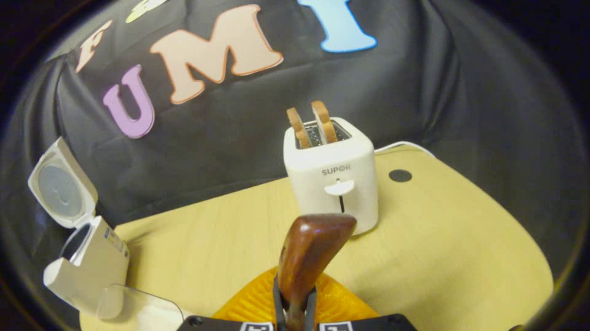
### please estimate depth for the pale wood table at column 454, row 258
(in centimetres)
Looks like 18.6 centimetres.

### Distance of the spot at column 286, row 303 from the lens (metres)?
Somewhere near 0.086 metres.

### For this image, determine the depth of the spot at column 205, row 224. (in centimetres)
43.1 centimetres.

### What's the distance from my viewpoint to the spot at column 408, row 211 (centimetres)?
About 30.9 centimetres from the camera.

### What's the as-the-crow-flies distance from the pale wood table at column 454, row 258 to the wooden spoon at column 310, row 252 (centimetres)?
Best guess: 27.6 centimetres.

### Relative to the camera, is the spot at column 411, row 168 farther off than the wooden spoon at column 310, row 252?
Yep.

